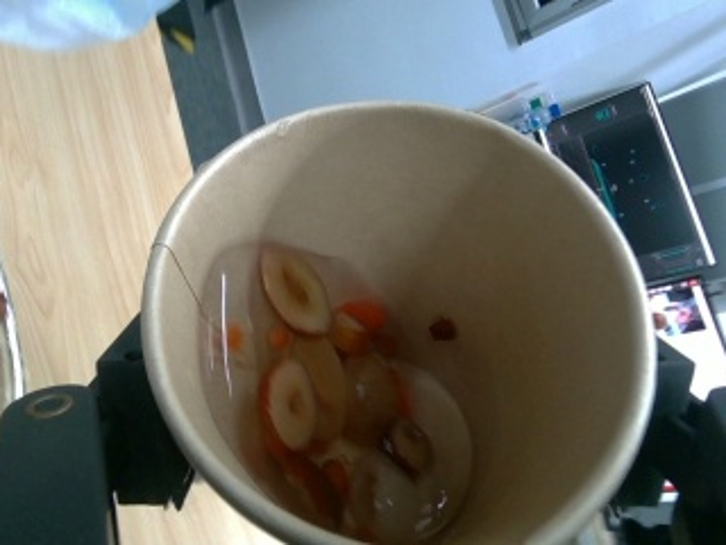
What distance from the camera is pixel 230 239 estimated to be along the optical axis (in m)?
0.090

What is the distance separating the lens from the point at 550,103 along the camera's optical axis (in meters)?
1.483

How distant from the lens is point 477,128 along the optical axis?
90 millimetres

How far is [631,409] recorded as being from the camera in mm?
66

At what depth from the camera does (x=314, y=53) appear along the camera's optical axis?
1.585 metres

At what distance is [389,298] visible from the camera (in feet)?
0.427

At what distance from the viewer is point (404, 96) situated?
57.95 inches

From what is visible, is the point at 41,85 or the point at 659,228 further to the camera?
the point at 659,228

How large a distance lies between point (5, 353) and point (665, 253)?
5.786 feet

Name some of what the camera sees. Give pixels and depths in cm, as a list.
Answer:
- paper cup (529,228): 9.2 cm
- metal bowl (7,341): 19.1 cm

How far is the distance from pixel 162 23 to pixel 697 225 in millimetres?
1740

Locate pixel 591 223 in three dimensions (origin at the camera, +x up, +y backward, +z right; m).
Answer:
(0.008, -0.081, 0.036)

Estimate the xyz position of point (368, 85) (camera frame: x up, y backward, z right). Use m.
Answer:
(0.574, -1.515, 0.015)

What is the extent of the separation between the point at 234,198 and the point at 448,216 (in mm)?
44

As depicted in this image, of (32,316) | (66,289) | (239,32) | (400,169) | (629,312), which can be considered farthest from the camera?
(239,32)

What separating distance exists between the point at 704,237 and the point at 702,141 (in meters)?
0.406

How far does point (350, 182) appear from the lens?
101 mm

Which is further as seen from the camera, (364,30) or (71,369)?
(364,30)
